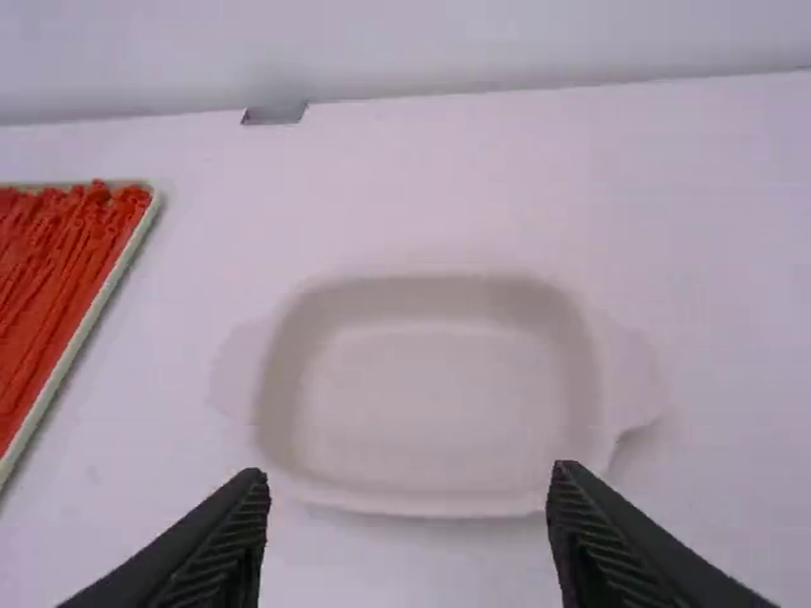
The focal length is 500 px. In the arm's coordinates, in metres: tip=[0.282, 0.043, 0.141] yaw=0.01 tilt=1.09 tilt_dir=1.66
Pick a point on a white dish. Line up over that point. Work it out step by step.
White dish: pixel (431, 394)
Going straight down, the gripper lands at: (463, 600)
Offset right in the image ≈ -0.012 m
Offset up in the image ≈ 0.108 m
Image right, in the arm's axes = (cos(yaw), sin(yaw)) = (cos(0.01), sin(0.01)) = (1.000, 0.010)
Image up, in the arm's axes = (-sin(yaw), cos(yaw)) = (-0.010, 1.000)
Move = offset right × image right + offset up × image up = -0.012 × (1.000, 0.010) + 0.108 × (-0.010, 1.000) = (-0.013, 0.108) m
Goal = tip + move = (0.282, 0.043) + (-0.013, 0.108) = (0.269, 0.151) m
Distance to move = √((-0.013)² + 0.108²) = 0.109 m
Lined up already (within 0.02 m)? 0.109 ≥ 0.02, so no
